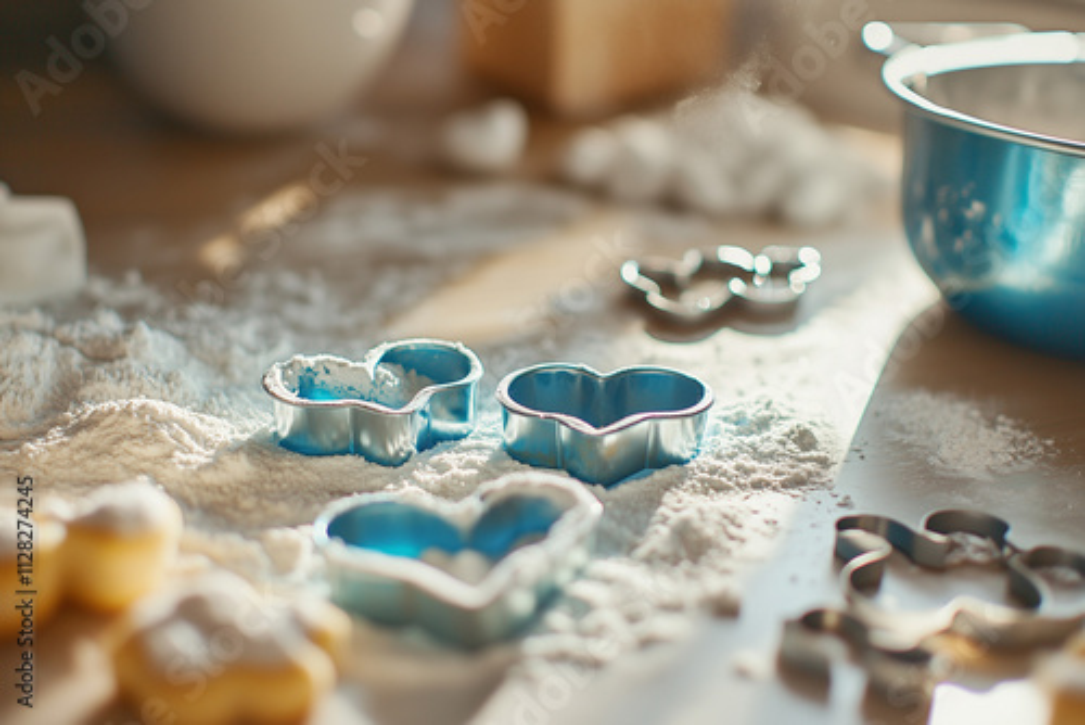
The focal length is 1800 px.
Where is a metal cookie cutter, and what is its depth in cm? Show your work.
Pixel: (441, 532)
Opposite edges: (328, 571), (589, 539)
Apparent size = √((589 − 328)² + (571 − 539)²) = 263 px
Real size ≈ 6.3 cm
Distance from the camera = focal length × real size / apparent size = 1800 × 6.3 / 263 = 43.1 cm
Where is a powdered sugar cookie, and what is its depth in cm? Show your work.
Pixel: (120, 545)
Opposite edges: (81, 604), (159, 489)
Apparent size = √((159 − 81)² + (604 − 489)²) = 139 px
Real size ≈ 3.2 cm
Distance from the camera = focal length × real size / apparent size = 1800 × 3.2 / 139 = 41.4 cm
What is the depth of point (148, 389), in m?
0.50
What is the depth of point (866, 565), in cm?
43.9
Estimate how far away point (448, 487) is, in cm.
47.4
